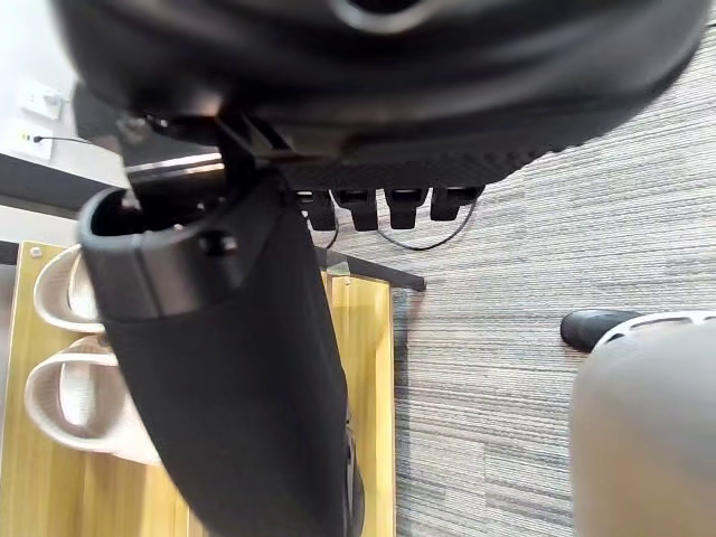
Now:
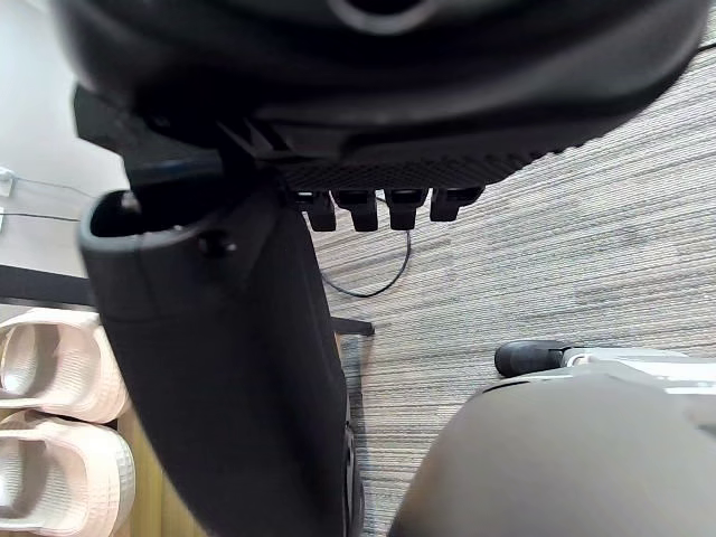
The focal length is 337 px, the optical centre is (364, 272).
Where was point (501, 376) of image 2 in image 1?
[565, 344]
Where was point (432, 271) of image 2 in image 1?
[499, 226]
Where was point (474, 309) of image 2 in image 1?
[543, 271]
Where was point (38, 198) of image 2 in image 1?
hidden
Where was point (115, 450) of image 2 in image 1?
hidden
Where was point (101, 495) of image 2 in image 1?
hidden
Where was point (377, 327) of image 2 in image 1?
[429, 282]
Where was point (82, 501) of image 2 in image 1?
hidden
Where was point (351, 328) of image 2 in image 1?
[401, 281]
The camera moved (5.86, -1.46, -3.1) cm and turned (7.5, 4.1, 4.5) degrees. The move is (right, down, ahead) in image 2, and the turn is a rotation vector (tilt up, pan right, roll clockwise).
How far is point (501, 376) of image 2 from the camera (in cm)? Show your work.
Match in image 1: (565, 344)
Lens distortion: small
With the camera's turn undone = (565, 344) rotated by (-7.5, -4.1, -4.5) degrees = (546, 373)
Parallax in x = 546 - 501 = 45 px
Pixels from centre = 546 - 364 = 182 px
Depth = (focal length * move right - pixels from centre * move ahead) / parallax = (337 * 5.86 - 182 * (-3.1)) / 45 = (1974.82 - (-564.2)) / 45 = 2539.02 / 45 = 56.4 cm
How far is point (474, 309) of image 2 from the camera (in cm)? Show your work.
Match in image 1: (543, 271)
Lens distortion: small
With the camera's turn undone = (543, 271) rotated by (-7.5, -4.1, -4.5) degrees = (515, 302)
Parallax in x = 515 - 474 = 41 px
Pixels from centre = 515 - 364 = 151 px
Depth = (focal length * move right - pixels from centre * move ahead) / parallax = (337 * 5.86 - 151 * (-3.1)) / 41 = (1974.82 - (-468.1)) / 41 = 2442.92 / 41 = 59.6 cm
